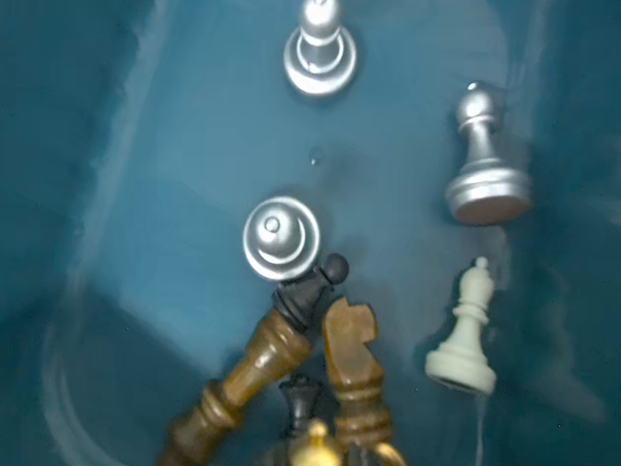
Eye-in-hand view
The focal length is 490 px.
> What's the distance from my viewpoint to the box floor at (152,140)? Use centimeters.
16.6 cm from the camera.
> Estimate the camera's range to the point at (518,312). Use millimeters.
The camera is 152 mm from the point at (518,312).
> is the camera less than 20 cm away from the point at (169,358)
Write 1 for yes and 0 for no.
1
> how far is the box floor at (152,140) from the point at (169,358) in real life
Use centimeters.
~6.7 cm
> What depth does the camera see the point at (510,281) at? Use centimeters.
15.7 cm or so.
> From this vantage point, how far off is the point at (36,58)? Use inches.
The point at (36,58) sits about 5.1 in away.
